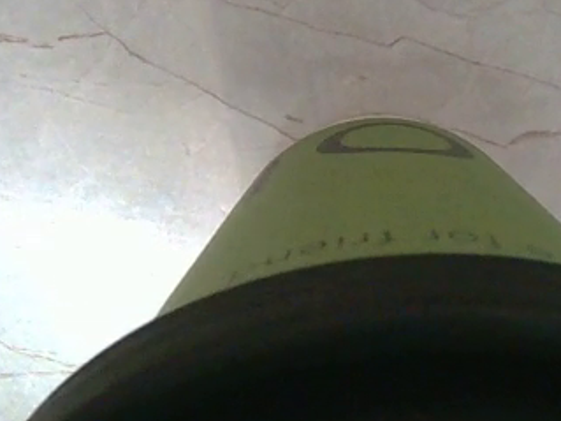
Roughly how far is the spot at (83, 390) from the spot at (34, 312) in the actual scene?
0.128m
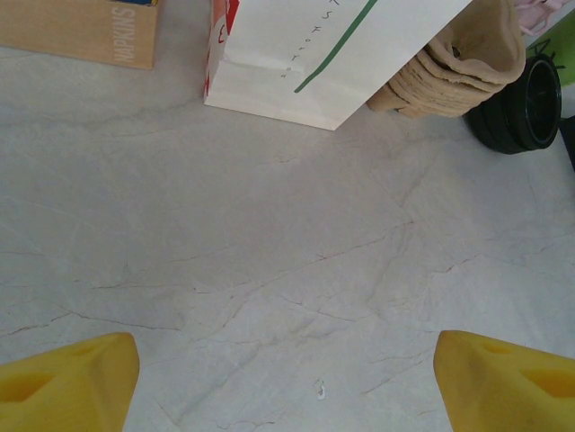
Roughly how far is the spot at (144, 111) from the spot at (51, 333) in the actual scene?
0.149m
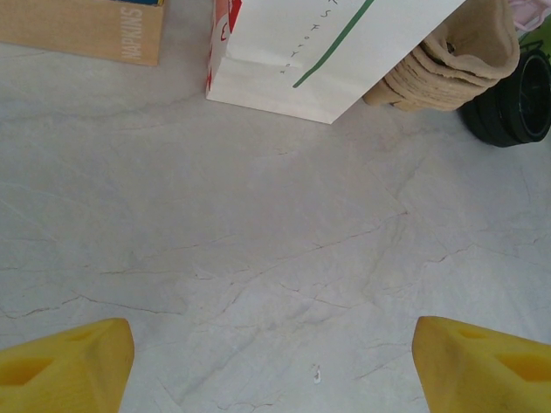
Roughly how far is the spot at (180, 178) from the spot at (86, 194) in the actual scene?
0.061m
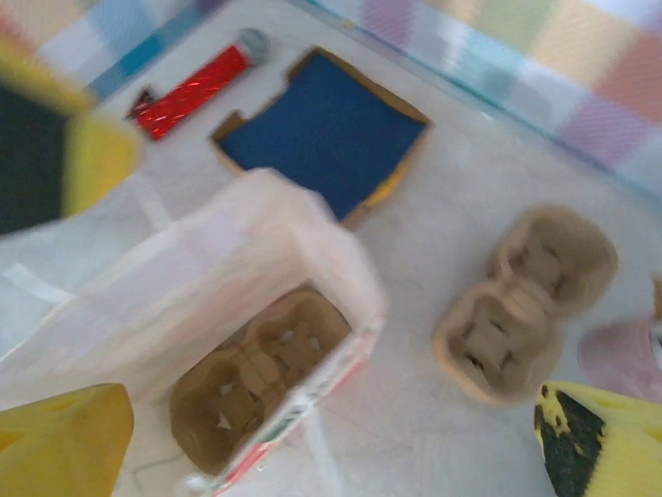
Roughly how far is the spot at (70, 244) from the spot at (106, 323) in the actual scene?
0.340m
